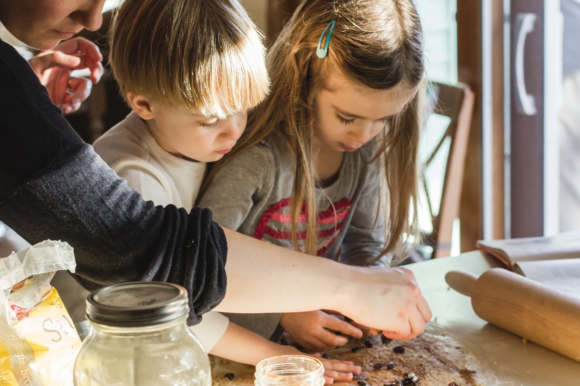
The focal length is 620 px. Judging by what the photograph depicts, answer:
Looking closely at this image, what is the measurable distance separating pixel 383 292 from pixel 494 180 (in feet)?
5.78

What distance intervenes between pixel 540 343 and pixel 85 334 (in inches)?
27.7

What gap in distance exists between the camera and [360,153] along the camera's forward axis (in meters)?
1.41

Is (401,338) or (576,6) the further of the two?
(576,6)

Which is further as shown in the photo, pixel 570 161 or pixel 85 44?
pixel 570 161

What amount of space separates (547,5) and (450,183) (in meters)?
0.81

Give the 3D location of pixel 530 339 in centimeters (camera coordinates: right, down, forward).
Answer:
(40, 24, 102)

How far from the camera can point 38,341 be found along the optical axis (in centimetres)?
61

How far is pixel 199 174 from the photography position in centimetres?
120

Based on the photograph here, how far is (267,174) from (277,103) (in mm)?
143

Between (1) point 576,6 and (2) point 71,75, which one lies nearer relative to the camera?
(2) point 71,75

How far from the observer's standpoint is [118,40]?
1.04m

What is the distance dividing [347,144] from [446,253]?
1230 millimetres

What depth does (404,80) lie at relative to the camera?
3.82 feet

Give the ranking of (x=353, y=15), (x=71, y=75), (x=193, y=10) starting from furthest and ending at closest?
(x=71, y=75), (x=353, y=15), (x=193, y=10)

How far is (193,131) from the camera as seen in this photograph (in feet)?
3.45

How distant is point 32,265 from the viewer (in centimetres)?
59

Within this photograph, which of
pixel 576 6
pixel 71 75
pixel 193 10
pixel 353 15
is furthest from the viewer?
pixel 576 6

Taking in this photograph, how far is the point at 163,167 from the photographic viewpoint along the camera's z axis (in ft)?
3.67

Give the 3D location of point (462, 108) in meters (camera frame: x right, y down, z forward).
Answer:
(0.59, -0.29, 2.10)

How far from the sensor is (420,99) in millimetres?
1326

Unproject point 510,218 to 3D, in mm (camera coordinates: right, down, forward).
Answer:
(909, 107, 2543)

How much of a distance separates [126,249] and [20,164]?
0.45ft
